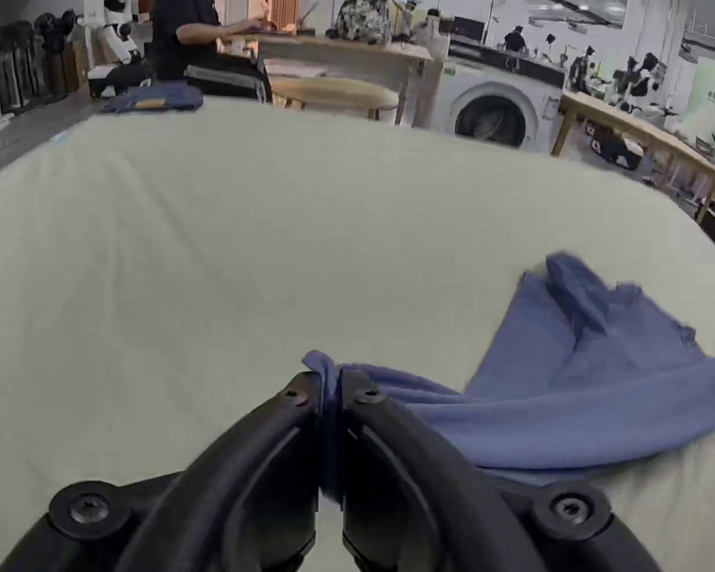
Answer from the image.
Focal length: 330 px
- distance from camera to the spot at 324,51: 1.22 metres
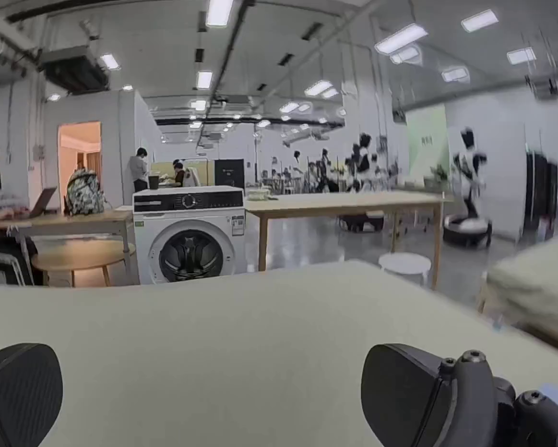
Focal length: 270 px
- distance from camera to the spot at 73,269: 1.25 metres
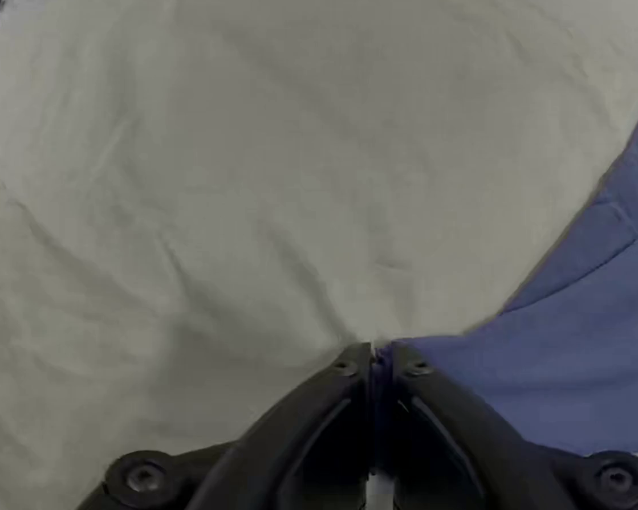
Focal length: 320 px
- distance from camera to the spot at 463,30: 0.17 metres
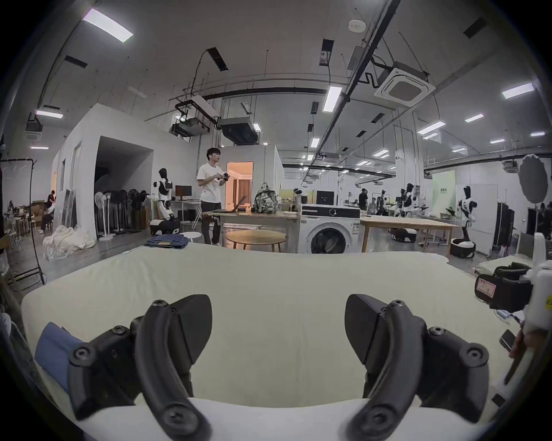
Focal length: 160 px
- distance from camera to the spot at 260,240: 1.76 metres
